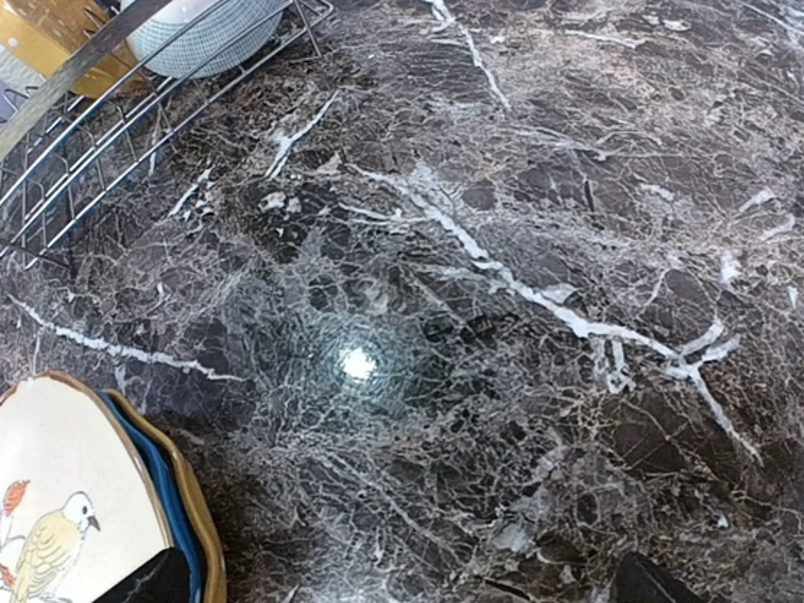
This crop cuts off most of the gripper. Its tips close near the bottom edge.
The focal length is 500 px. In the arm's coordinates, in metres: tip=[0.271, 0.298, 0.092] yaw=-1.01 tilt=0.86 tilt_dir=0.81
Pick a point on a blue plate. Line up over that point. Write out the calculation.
Blue plate: at (184, 537)
Spot straight below the gripper: (465, 559)
Gap right in the picture ≈ -0.102 m
Gap up in the picture ≈ 0.004 m
Picture right, in the arm's axes = (cos(yaw), sin(yaw)) = (cos(-1.01), sin(-1.01)) = (0.532, -0.847)
Picture up, in the arm's axes = (-sin(yaw), cos(yaw)) = (0.847, 0.532)
Move = gap right × picture right + gap up × picture up = -0.102 × (0.532, -0.847) + 0.004 × (0.847, 0.532) = (-0.051, 0.089) m
Target = tip + move = (0.271, 0.298) + (-0.051, 0.089) = (0.220, 0.387) m
Length of the move = √((-0.051)² + 0.089²) = 0.103 m
Lined up to begin with (within 0.02 m)? 0.103 ≥ 0.02, so no
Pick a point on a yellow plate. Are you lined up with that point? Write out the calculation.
Yellow plate: at (197, 508)
Spot straight below the gripper: (465, 559)
Gap right in the picture ≈ -0.104 m
Gap up in the picture ≈ 0.016 m
Picture right, in the arm's axes = (cos(yaw), sin(yaw)) = (cos(-1.01), sin(-1.01)) = (0.532, -0.847)
Picture up, in the arm's axes = (-sin(yaw), cos(yaw)) = (0.847, 0.532)
Move = gap right × picture right + gap up × picture up = -0.104 × (0.532, -0.847) + 0.016 × (0.847, 0.532) = (-0.042, 0.097) m
Target = tip + move = (0.271, 0.298) + (-0.042, 0.097) = (0.229, 0.395) m
Length of the move = √((-0.042)² + 0.097²) = 0.106 m
Lined up (within 0.02 m)? 0.106 ≥ 0.02, so no
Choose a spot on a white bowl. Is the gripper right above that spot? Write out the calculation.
White bowl: at (237, 9)
Spot straight below the gripper: (465, 559)
Gap right in the picture ≈ -0.102 m
Gap up in the picture ≈ 0.276 m
Picture right, in the arm's axes = (cos(yaw), sin(yaw)) = (cos(-1.01), sin(-1.01)) = (0.532, -0.847)
Picture up, in the arm's axes = (-sin(yaw), cos(yaw)) = (0.847, 0.532)
Move = gap right × picture right + gap up × picture up = -0.102 × (0.532, -0.847) + 0.276 × (0.847, 0.532) = (0.180, 0.233) m
Target = tip + move = (0.271, 0.298) + (0.180, 0.233) = (0.451, 0.531) m
Length of the move = √(0.180² + 0.233²) = 0.294 m
Lined up (within 0.02 m)? 0.294 ≥ 0.02, so no
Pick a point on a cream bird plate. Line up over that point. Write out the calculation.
Cream bird plate: at (55, 505)
Spot straight below the gripper: (465, 559)
Gap right in the picture ≈ -0.185 m
Gap up in the picture ≈ 0.008 m
Picture right, in the arm's axes = (cos(yaw), sin(yaw)) = (cos(-1.01), sin(-1.01)) = (0.532, -0.847)
Picture up, in the arm's axes = (-sin(yaw), cos(yaw)) = (0.847, 0.532)
Move = gap right × picture right + gap up × picture up = -0.185 × (0.532, -0.847) + 0.008 × (0.847, 0.532) = (-0.092, 0.161) m
Target = tip + move = (0.271, 0.298) + (-0.092, 0.161) = (0.179, 0.459) m
Length of the move = √((-0.092)² + 0.161²) = 0.185 m
Lined up to begin with (within 0.02 m)? 0.185 ≥ 0.02, so no
